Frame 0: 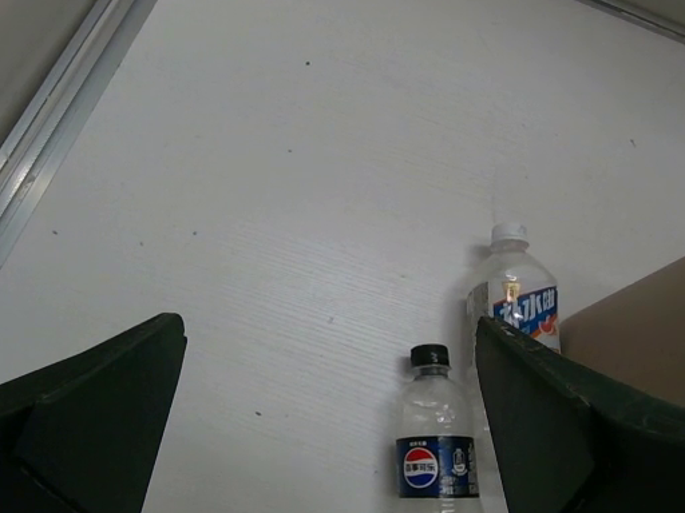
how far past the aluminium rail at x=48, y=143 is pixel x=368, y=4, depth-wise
9.4 cm
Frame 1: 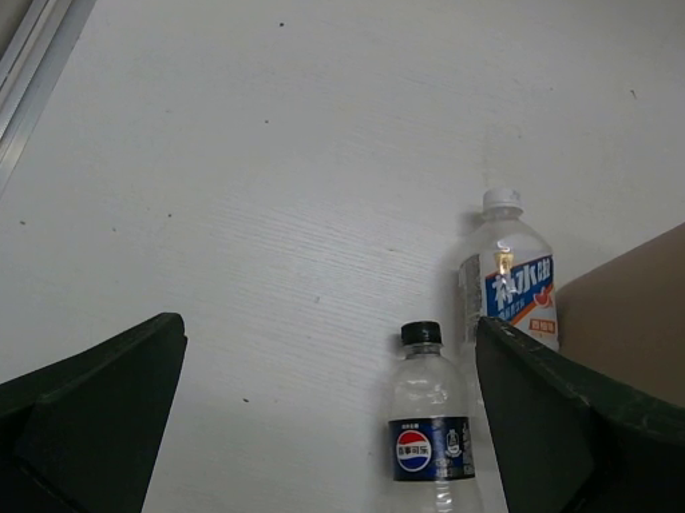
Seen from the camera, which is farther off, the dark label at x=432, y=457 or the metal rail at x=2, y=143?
the metal rail
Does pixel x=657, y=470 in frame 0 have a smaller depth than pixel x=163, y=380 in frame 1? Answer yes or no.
yes
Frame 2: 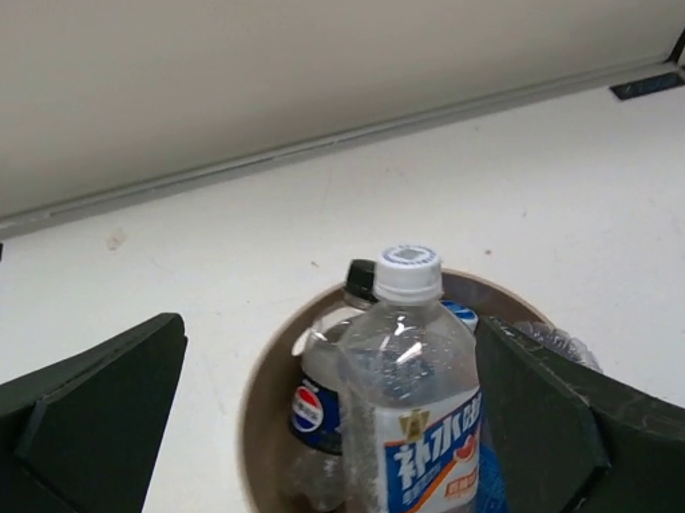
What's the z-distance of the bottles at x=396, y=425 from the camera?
23.0 cm
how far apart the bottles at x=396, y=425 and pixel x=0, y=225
70.8 cm
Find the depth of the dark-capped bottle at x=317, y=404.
30.5 cm
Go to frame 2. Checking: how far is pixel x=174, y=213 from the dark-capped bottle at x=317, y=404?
47.2 cm
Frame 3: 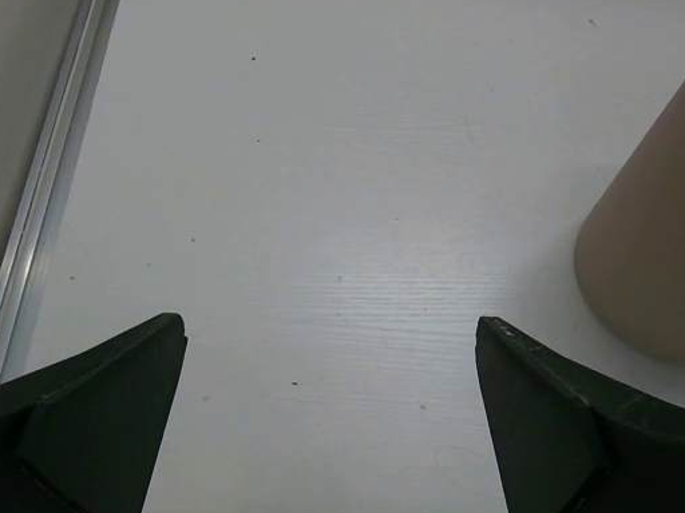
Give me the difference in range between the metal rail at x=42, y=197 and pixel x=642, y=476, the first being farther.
44.7 cm
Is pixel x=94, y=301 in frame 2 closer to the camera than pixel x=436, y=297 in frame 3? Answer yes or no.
no
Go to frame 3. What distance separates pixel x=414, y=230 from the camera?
46.1 cm
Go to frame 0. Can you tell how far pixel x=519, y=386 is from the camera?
10.9 cm
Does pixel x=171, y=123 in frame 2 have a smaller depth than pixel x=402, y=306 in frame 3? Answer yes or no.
no
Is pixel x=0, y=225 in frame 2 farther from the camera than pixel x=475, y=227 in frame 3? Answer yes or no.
yes
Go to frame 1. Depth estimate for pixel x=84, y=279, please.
39.6 cm
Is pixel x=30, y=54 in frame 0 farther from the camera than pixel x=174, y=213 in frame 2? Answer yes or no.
no
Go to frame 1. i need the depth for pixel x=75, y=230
40.5 cm
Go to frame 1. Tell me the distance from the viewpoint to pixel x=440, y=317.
42.9 cm
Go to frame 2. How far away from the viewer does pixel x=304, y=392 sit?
31.2 cm
